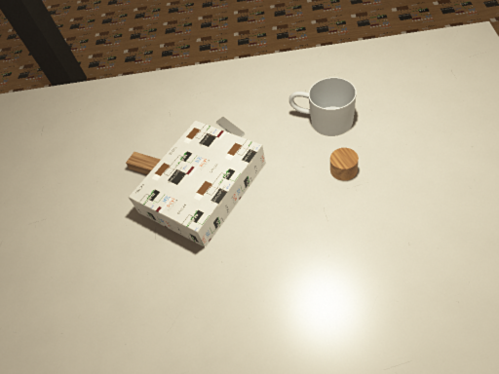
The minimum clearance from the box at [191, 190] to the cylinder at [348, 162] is 0.118 m.
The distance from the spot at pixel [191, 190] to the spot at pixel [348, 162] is 0.269 m.
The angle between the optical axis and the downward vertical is 37 degrees.
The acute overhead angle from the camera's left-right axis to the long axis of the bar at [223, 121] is 49 degrees.
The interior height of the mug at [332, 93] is 0.070 m.
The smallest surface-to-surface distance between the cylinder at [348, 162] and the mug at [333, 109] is 0.057 m.
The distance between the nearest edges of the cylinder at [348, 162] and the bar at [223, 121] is 0.186 m.
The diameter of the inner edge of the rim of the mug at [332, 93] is 0.082 m.
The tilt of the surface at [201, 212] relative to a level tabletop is 0 degrees.
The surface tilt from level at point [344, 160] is 0 degrees.
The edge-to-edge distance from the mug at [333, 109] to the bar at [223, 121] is 0.104 m.
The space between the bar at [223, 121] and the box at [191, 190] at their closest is 0.027 m.
